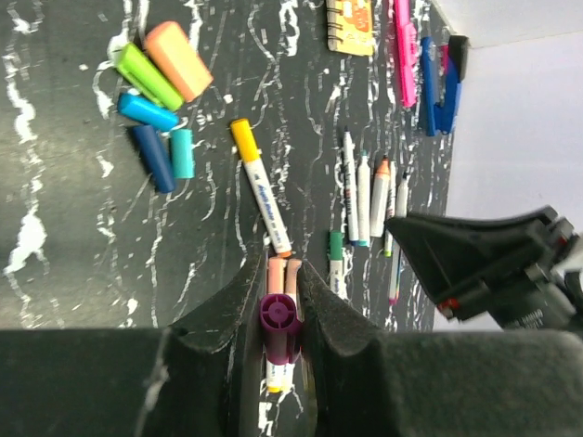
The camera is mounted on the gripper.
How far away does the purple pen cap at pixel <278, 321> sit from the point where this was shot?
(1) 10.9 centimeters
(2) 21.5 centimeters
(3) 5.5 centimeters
1

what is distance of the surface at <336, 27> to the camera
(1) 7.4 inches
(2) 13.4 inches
2

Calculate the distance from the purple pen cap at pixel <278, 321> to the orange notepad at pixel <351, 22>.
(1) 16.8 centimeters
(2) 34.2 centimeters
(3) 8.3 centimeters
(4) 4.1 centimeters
2

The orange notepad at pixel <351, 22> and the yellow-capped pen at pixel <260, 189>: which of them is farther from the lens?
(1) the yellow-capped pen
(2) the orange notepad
2

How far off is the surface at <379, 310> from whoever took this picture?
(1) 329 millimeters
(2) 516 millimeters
2

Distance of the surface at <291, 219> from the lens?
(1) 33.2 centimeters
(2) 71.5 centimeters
1

